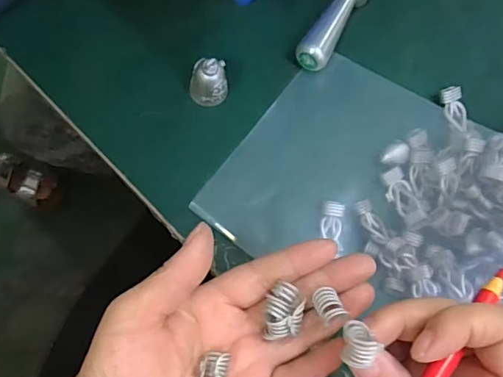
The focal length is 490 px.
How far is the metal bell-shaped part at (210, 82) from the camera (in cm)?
30.8
